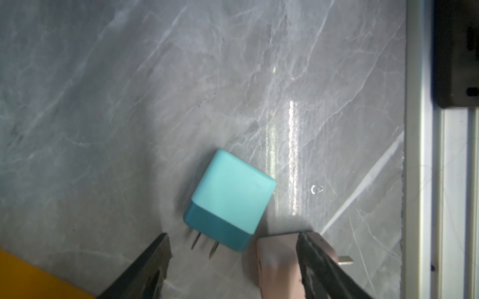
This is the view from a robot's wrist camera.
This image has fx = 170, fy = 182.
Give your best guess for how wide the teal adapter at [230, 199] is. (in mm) 40 millimetres
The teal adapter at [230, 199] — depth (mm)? 96 millimetres
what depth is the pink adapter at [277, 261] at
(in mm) 99 millimetres
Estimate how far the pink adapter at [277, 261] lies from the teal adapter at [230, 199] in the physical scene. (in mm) 45 millimetres
